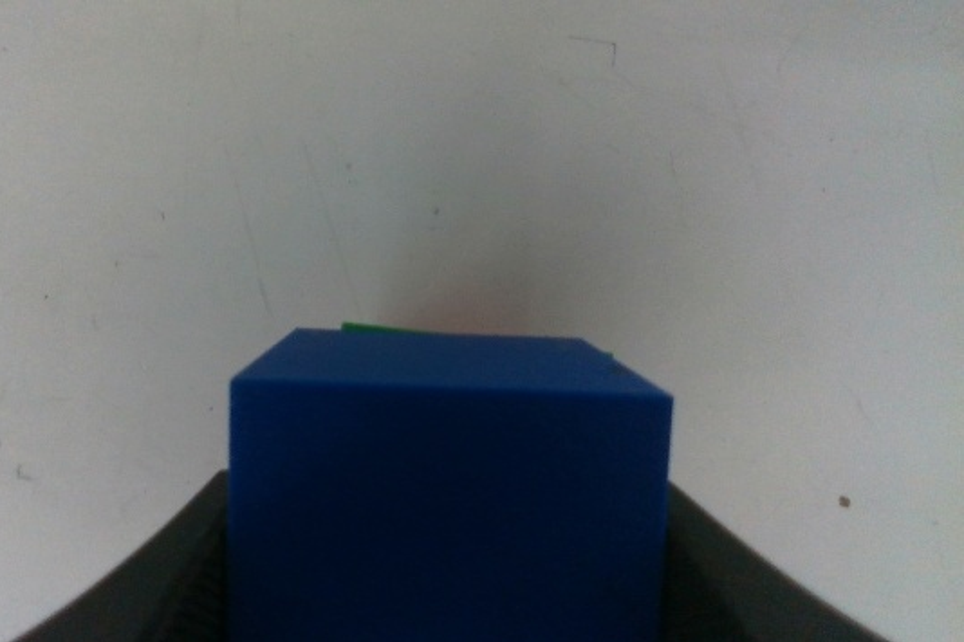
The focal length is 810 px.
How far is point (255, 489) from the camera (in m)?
0.11
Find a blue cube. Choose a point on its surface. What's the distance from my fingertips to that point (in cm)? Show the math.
Where the fingertips would meet: at (424, 548), depth ≈ 11.9 cm
Blue cube: at (448, 523), depth ≈ 11.2 cm
Forward = object depth − fingertip depth = 11.2 − 11.9 = -0.7 cm
Right of the fingertips ≈ 0.3 cm
Down from the fingertips ≈ -0.5 cm
Straight-line distance = √(forward² + right² + down²) = √((-0.7)² + 0.3² + (-0.5)²) = 0.9 cm
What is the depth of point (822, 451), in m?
0.25
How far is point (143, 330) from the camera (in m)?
0.24
